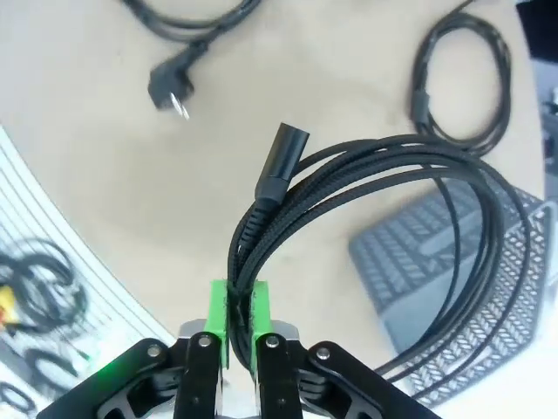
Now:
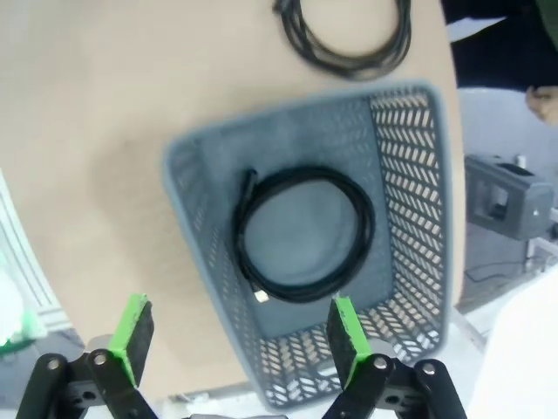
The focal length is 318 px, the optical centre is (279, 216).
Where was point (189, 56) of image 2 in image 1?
hidden
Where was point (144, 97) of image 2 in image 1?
hidden
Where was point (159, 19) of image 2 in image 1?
hidden
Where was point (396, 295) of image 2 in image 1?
[496, 299]
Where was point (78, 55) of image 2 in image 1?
[207, 193]
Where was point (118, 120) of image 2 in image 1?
hidden
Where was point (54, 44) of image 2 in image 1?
[169, 185]
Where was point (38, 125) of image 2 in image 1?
[181, 263]
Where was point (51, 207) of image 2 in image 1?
hidden
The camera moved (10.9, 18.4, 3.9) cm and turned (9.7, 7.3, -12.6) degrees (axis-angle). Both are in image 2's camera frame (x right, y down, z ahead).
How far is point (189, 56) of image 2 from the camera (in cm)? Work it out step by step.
Same point in image 1: hidden, so can't triangulate
Depth by eye ≈ 29.0 cm
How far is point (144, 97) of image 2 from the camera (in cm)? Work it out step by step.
Same point in image 1: hidden, so can't triangulate
Depth by eye ≈ 29.6 cm
